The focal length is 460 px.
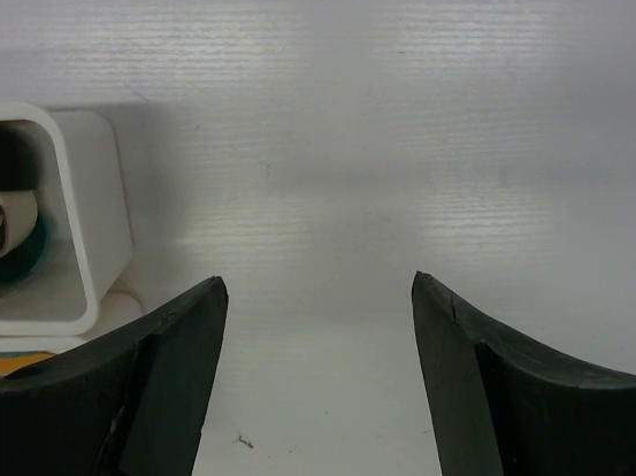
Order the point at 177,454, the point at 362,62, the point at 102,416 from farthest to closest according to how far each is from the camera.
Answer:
1. the point at 362,62
2. the point at 177,454
3. the point at 102,416

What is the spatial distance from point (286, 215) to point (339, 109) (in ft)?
0.200

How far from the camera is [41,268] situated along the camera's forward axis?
241 millimetres

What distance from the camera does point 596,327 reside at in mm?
255

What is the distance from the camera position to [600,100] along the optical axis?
8.42 inches

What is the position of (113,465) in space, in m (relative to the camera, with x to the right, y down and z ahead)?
(-0.034, 0.037, 0.076)

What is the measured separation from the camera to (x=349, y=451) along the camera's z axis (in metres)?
0.292

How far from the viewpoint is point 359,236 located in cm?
24.3

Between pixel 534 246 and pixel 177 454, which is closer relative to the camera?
pixel 177 454

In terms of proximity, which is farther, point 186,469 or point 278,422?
point 278,422

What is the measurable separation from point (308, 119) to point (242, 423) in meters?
0.192

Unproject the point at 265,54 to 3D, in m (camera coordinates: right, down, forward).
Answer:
(-0.025, -0.087, 0.215)

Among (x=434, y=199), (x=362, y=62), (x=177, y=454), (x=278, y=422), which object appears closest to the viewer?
(x=177, y=454)

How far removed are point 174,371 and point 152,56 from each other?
0.560 ft

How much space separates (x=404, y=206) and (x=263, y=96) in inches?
3.55

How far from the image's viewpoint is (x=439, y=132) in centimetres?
22.3

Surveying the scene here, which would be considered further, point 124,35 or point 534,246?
point 534,246

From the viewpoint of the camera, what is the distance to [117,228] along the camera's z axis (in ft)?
0.741

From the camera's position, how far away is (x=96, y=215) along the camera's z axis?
7.89 inches

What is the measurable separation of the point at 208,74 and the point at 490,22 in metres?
0.136

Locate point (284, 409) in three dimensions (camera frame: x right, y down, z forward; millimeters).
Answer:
(-20, 106, 284)

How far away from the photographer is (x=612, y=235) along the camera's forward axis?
0.774ft

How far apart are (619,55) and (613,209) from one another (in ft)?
0.253
